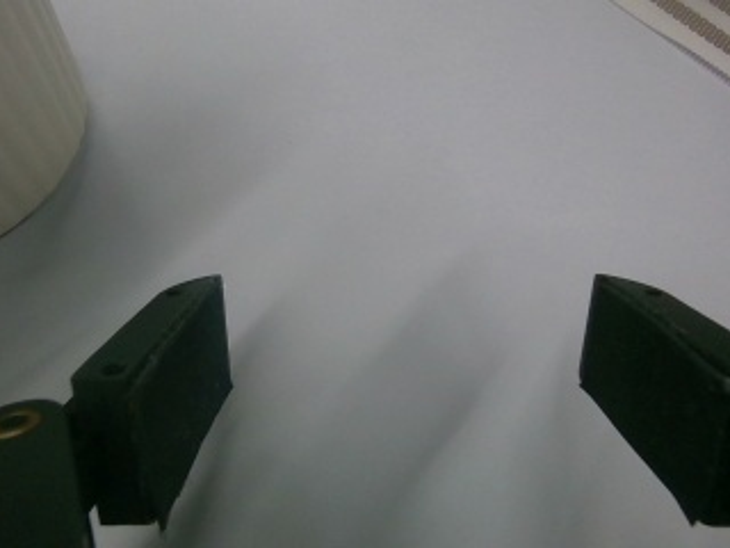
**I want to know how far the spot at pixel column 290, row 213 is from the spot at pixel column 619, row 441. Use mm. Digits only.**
105

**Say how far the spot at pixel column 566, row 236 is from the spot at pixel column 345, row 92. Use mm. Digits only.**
81

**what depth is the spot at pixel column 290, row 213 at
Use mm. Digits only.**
135

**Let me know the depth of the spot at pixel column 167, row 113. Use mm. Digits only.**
140

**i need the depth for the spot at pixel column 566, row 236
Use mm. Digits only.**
150

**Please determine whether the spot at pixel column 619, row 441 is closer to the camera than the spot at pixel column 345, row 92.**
Yes.

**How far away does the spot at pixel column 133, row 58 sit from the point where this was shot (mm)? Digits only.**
145

